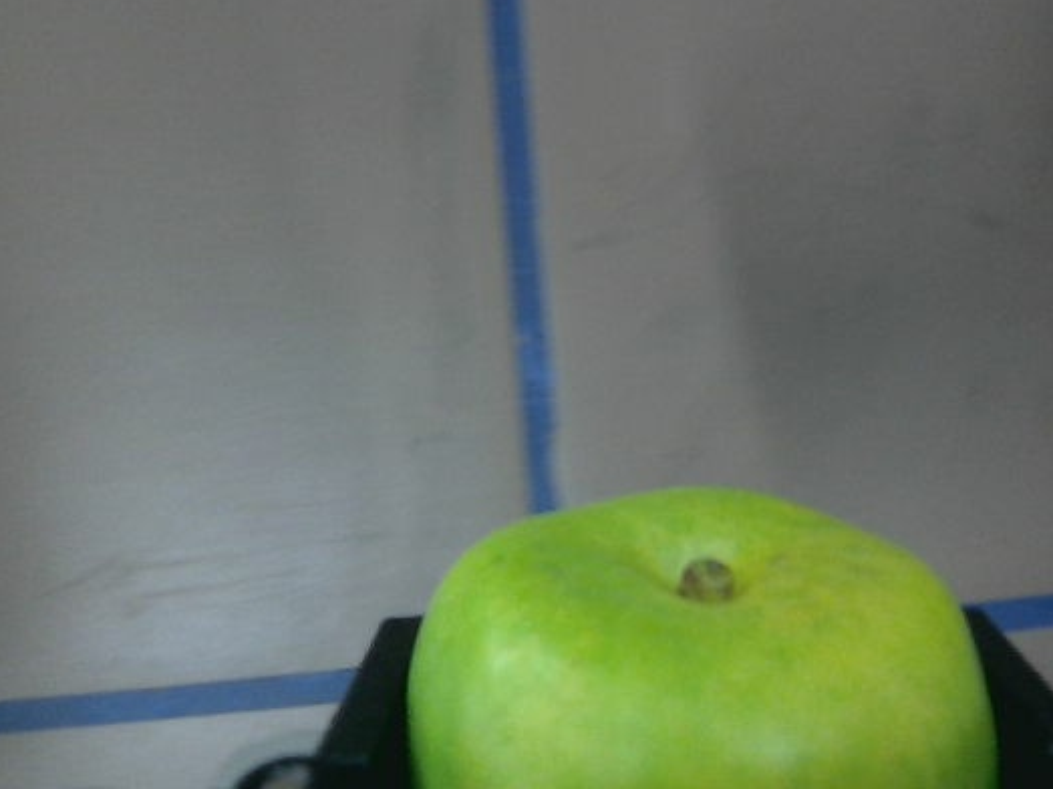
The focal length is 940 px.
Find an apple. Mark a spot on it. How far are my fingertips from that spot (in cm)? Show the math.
Where the fingertips would meet: pixel (676, 643), depth ≈ 16.0 cm
Apple: pixel (681, 637), depth ≈ 12.7 cm
Ahead = object depth - fingertip depth = 12.7 - 16.0 = -3.3 cm
Right of the fingertips ≈ -0.2 cm
Down from the fingertips ≈ -1.3 cm
Distance = sqrt(ahead^2 + right^2 + down^2) = sqrt((-3.3)^2 + (-0.2)^2 + (-1.3)^2) = 3.6 cm
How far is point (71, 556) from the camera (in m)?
0.273
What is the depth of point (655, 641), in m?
0.127
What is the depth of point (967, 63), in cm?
26.2
